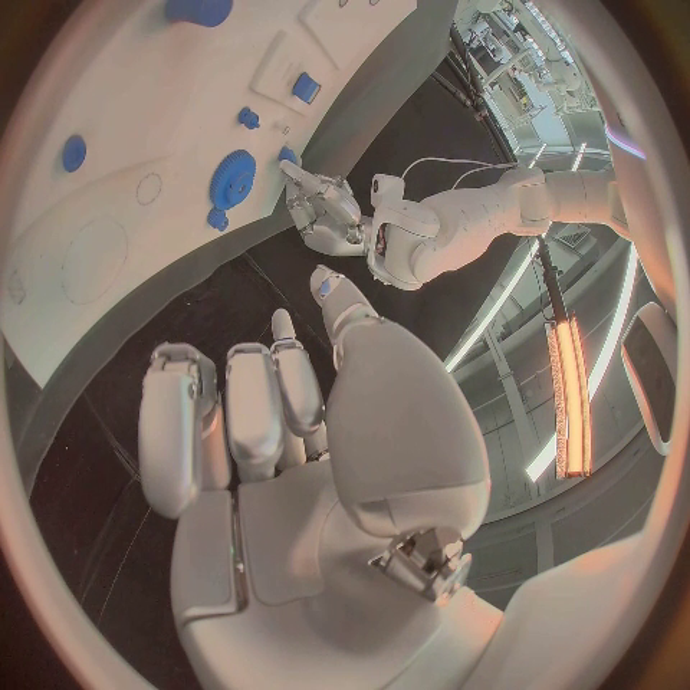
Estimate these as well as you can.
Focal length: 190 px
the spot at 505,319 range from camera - 96.6 inches
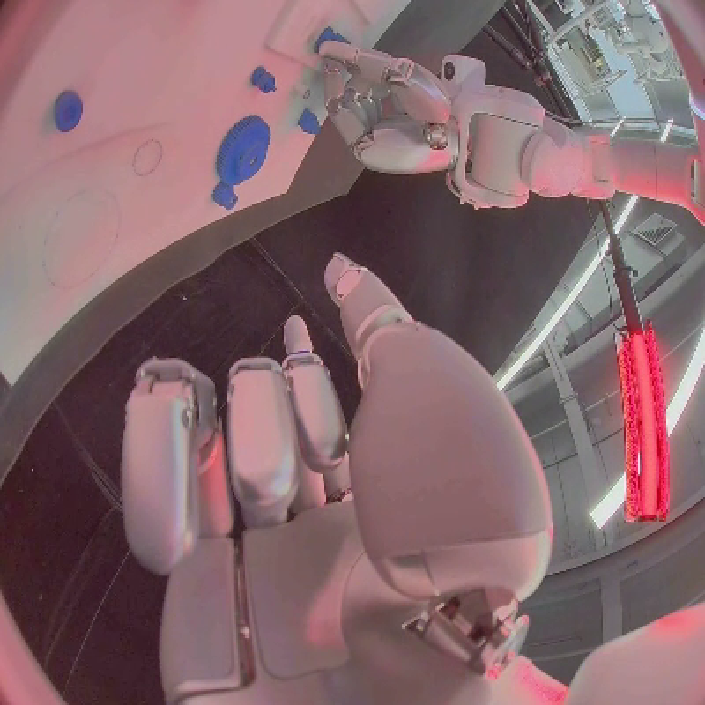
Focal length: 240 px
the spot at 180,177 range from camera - 6.0 inches
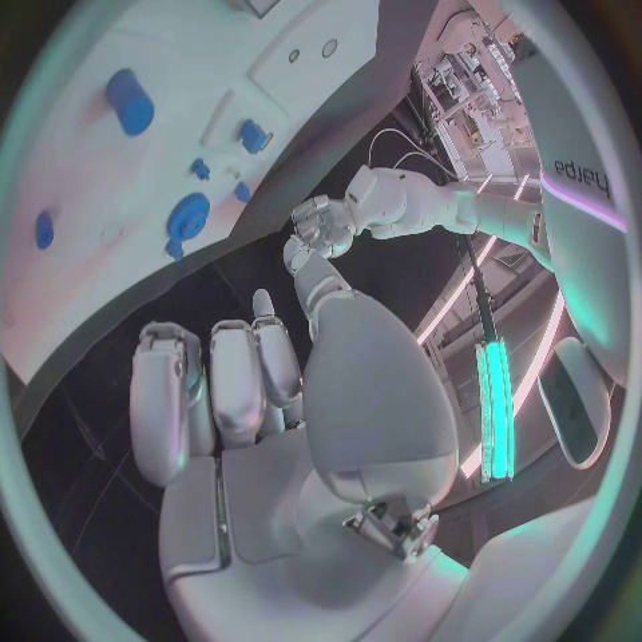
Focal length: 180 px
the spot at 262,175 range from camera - 11.0 inches
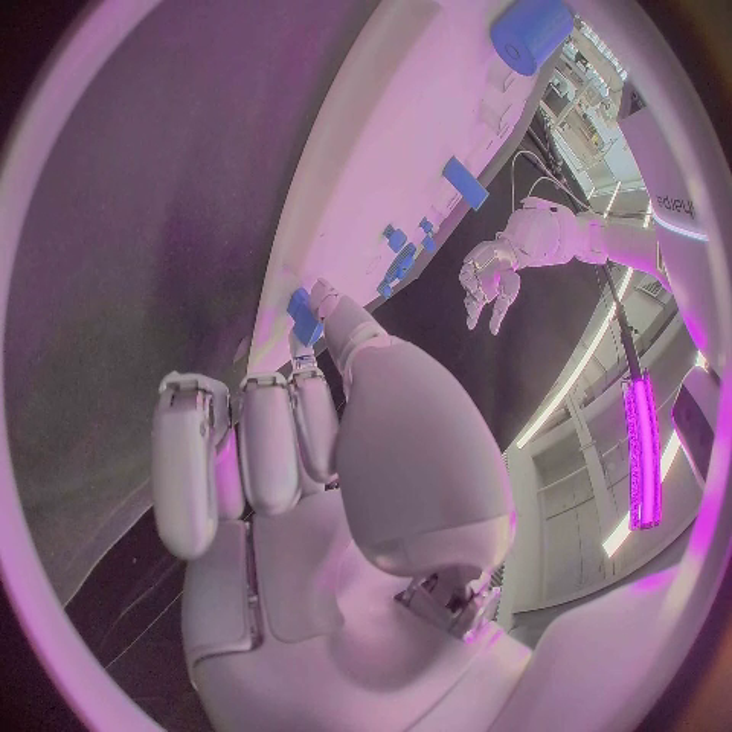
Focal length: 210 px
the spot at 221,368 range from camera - 4.4 inches
